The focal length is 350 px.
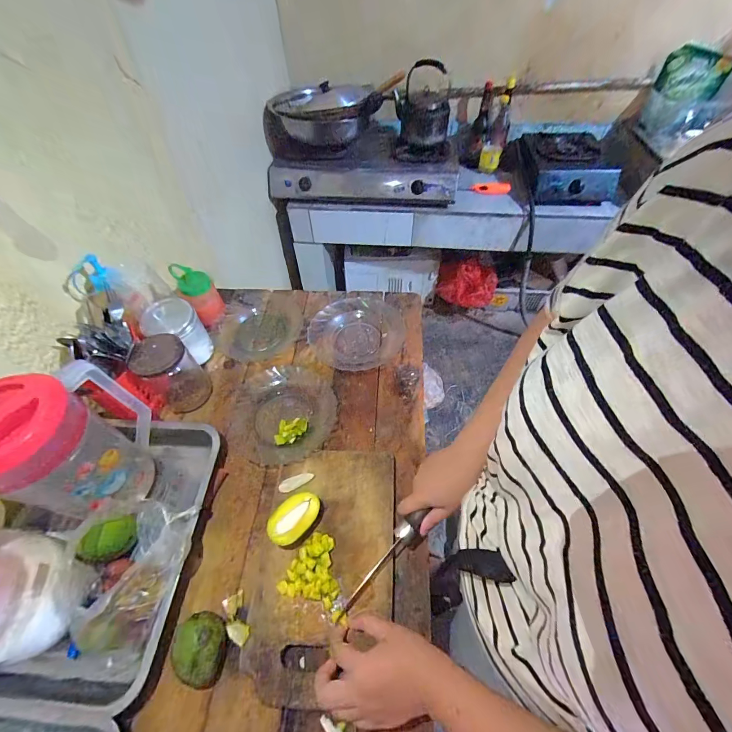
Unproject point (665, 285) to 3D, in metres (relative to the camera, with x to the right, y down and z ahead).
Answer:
(0.162, -0.044, 0.190)

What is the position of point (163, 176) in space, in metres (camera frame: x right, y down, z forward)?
(-0.598, -0.559, 1.035)

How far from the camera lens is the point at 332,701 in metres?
0.350

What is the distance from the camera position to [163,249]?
1308 millimetres

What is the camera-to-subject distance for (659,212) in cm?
20.5

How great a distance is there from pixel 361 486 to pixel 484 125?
60.14 inches

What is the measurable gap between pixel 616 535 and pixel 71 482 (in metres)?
0.536

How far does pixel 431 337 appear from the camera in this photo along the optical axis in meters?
1.698

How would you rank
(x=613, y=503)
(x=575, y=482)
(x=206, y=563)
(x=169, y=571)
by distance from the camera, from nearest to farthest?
(x=613, y=503), (x=575, y=482), (x=169, y=571), (x=206, y=563)

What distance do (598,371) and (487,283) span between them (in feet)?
4.982

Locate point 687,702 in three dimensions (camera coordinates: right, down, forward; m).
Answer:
(0.123, 0.129, 0.134)

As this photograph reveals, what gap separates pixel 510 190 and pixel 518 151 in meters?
0.212

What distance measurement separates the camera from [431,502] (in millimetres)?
456

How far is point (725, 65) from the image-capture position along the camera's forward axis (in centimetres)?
117.2

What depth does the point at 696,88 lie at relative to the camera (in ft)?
3.999

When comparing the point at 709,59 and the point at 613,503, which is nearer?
the point at 613,503

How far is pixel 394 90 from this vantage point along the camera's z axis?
122.3 centimetres

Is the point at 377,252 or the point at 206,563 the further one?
the point at 377,252

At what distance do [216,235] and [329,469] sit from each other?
3.935 feet

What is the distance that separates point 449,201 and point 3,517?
1409 mm

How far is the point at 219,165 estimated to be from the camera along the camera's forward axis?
116.1cm

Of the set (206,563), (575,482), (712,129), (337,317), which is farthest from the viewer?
(712,129)

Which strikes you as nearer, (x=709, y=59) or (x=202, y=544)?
(x=202, y=544)
